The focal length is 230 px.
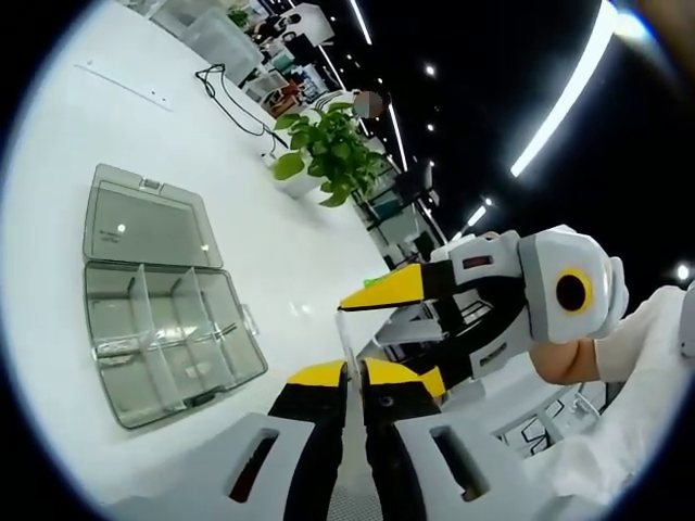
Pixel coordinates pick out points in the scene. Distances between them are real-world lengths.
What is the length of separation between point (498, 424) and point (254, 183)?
2225mm

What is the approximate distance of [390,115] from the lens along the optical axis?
4.468 meters

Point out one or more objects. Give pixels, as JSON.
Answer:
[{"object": "clear divider", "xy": [345, 335]}]

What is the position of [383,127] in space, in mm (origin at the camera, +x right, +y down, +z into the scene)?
(764, -3230, 4911)

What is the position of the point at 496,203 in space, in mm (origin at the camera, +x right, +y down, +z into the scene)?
(2689, -1042, 3571)

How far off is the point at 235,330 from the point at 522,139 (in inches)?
139.91

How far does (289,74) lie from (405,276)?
391.7cm

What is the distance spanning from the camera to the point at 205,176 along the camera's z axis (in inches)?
12.47

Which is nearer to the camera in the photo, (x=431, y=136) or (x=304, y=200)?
(x=304, y=200)

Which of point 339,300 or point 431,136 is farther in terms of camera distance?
point 431,136

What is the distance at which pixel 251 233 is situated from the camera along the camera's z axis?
0.373 metres

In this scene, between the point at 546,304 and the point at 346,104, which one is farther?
the point at 346,104

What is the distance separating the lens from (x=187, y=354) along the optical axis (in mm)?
159

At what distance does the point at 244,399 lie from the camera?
7.40 inches

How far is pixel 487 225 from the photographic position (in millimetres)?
4220

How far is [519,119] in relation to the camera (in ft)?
6.447

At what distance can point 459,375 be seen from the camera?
11.5 cm
